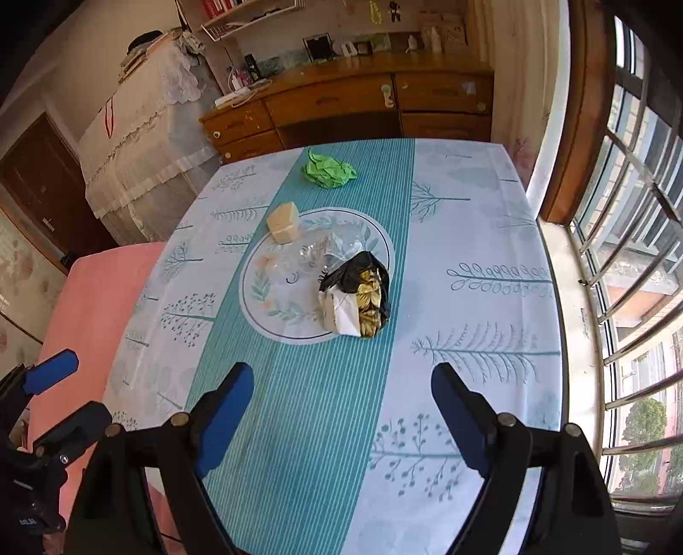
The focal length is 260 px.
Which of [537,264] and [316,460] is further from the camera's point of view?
[537,264]

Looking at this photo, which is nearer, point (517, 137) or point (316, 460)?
point (316, 460)

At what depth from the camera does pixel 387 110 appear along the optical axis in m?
0.75

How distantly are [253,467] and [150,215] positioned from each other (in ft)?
5.47

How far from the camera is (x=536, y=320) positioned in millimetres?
218

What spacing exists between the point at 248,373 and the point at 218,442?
0.04 metres

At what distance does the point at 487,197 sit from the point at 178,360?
0.49 metres

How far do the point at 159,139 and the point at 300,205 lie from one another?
1.10 metres

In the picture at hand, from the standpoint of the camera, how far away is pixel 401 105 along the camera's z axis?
71.4 centimetres

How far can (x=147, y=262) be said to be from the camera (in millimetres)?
683

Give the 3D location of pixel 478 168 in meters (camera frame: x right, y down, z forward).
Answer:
(0.220, -0.202, 0.345)

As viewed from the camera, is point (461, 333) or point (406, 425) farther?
point (461, 333)

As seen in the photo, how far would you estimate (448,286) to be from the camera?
26.4cm

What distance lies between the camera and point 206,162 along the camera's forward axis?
105.9 cm

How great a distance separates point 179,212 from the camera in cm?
126.2

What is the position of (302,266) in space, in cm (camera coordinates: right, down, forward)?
(-5.1, -3.5, 32.5)

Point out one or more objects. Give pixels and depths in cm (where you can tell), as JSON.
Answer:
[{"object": "beige block", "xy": [284, 222], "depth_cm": 33.8}, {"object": "crumpled green paper", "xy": [328, 169], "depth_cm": 35.8}, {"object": "barred window", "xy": [632, 239]}]

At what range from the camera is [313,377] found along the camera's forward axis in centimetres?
25.1
